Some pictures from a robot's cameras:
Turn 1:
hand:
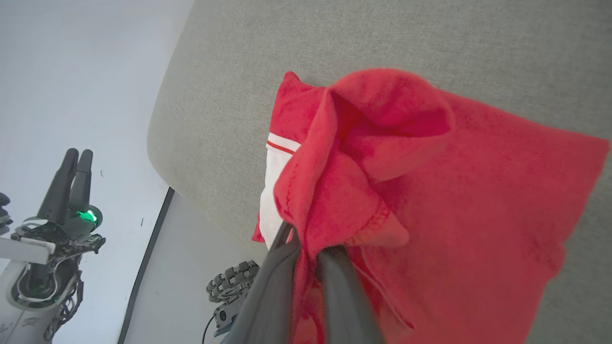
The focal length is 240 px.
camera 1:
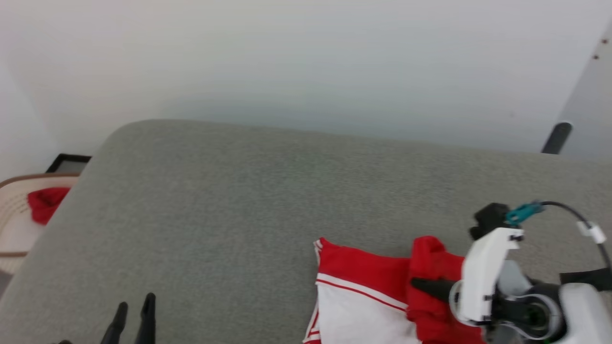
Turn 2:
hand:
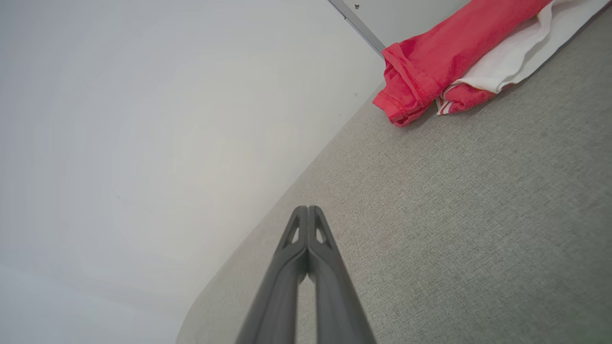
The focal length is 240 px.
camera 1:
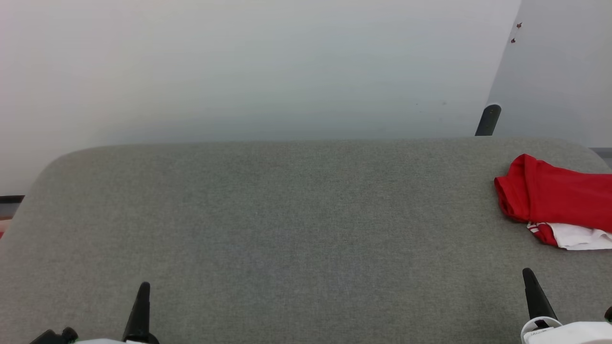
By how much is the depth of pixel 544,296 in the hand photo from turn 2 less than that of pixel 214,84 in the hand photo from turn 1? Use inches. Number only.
9.9
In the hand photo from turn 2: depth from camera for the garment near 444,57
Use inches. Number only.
9.2
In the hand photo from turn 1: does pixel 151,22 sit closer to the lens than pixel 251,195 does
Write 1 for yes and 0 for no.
0
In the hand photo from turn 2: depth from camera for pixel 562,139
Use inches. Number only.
5.5
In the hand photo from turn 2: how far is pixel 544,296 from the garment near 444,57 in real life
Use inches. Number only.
8.6
